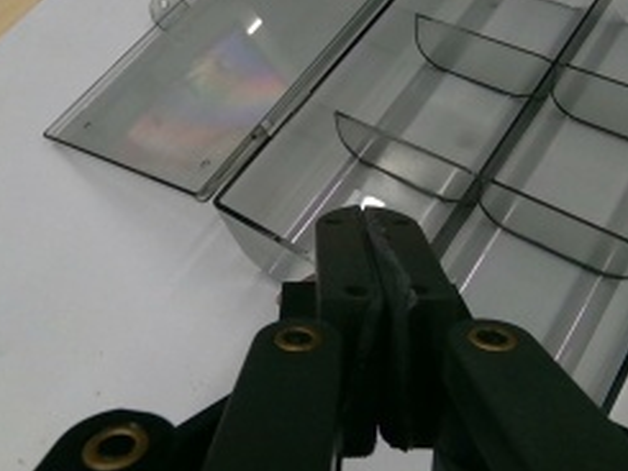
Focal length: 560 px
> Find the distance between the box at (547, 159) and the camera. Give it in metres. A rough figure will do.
0.21
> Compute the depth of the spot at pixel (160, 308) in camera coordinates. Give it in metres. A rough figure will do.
0.21
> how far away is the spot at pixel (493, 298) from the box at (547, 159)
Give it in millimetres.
62
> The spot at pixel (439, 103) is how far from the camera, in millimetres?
230
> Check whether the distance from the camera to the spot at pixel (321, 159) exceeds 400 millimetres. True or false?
false
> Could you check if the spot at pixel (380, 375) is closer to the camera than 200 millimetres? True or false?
true
